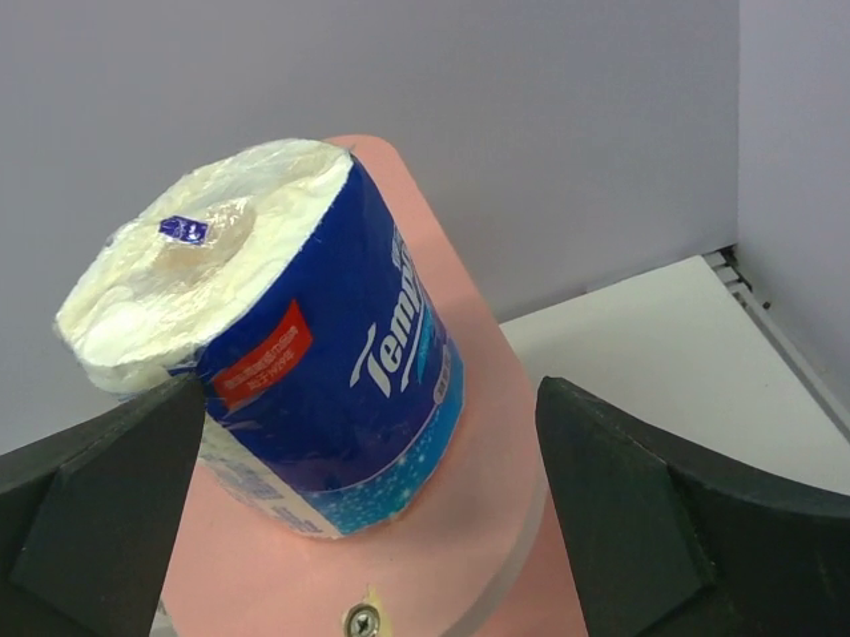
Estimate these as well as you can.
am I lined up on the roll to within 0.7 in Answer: no
